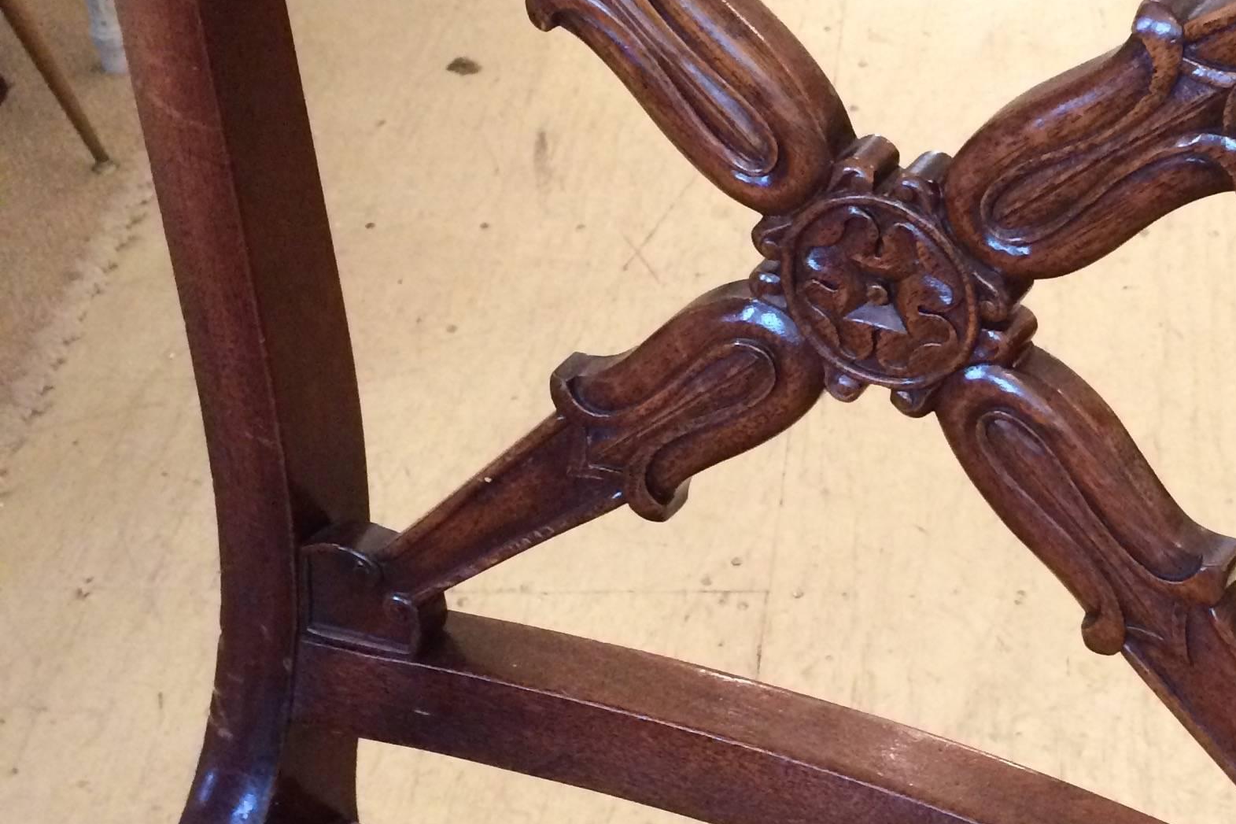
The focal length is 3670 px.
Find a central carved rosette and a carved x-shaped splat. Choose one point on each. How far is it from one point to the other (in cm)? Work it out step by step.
Central carved rosette: pixel (887, 281), depth ≈ 96.7 cm
Carved x-shaped splat: pixel (961, 214), depth ≈ 94.4 cm
Gap in the image plane ≈ 2.5 cm
Depth gap = 96.7 − 94.4 = 2.3 cm
Distance = √(gap in the image plane² + depth gap²) = √(2.5² + 2.3²) = 3.4 cm
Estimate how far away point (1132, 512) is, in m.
0.98
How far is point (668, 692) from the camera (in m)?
1.10
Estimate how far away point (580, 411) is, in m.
1.05
